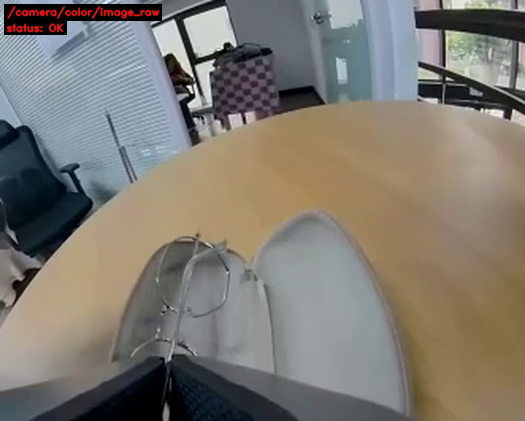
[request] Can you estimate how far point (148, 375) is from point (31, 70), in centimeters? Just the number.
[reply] 168.9
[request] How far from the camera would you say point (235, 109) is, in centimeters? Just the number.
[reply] 258.6
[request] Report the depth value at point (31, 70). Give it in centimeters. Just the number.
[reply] 85.4
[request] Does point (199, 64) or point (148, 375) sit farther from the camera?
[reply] point (199, 64)
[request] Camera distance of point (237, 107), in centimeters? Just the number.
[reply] 257.2
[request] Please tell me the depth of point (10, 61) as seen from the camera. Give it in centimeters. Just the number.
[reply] 78.9
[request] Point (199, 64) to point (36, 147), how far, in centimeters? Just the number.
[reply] 330.7
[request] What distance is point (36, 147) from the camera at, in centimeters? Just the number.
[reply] 107.7
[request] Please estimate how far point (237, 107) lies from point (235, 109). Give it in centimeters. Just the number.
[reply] 2.6
